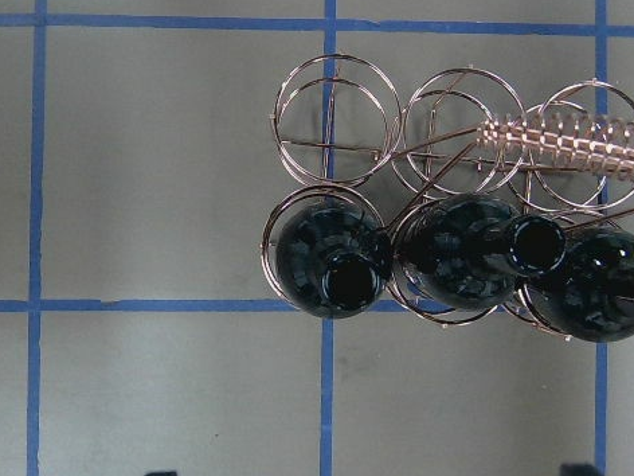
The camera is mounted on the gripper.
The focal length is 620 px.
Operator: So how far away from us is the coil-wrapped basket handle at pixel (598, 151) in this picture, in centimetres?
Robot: 20.9 cm
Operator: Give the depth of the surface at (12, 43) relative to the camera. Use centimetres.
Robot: 52.0 cm
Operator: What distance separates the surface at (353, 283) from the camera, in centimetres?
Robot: 27.5 cm
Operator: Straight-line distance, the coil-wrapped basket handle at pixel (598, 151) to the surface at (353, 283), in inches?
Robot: 4.5 in
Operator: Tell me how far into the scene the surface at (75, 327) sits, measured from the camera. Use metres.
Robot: 0.517 m
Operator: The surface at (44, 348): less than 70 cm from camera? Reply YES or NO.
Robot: YES
